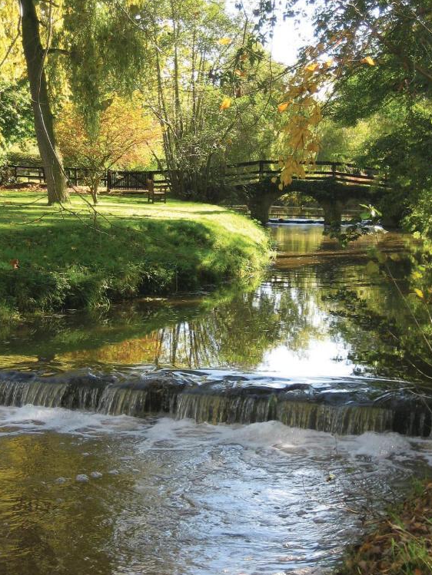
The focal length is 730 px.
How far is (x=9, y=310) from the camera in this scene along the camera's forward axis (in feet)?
45.5

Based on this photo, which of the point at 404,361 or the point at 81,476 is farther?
the point at 404,361

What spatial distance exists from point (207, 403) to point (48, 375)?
242cm

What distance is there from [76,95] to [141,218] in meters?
3.92

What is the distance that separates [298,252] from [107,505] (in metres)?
22.3

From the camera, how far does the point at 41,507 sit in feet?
21.2

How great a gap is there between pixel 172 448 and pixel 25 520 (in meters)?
2.23

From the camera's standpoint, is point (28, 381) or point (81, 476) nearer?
point (81, 476)

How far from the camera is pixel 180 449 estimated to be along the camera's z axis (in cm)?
809

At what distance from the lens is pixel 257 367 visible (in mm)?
10857

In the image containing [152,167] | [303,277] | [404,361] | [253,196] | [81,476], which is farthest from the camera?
[152,167]

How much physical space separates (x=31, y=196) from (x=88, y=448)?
61.3ft

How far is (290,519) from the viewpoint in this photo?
6.31m

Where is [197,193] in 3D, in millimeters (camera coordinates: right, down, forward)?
(-869, -4509, 35007)

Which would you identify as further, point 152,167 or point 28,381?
point 152,167

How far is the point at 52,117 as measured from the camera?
1965 centimetres

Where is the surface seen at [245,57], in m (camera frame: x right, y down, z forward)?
(0.24, -1.86, 5.88)

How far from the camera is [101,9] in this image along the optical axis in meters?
18.4

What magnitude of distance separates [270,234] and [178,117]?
6.90m

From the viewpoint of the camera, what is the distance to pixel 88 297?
15412 mm

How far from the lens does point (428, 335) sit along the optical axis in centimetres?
1305

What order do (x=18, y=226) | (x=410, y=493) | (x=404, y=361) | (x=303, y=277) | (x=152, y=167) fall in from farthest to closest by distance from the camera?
(x=152, y=167)
(x=303, y=277)
(x=18, y=226)
(x=404, y=361)
(x=410, y=493)

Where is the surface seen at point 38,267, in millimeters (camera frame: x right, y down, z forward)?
(-3689, -415, 15081)
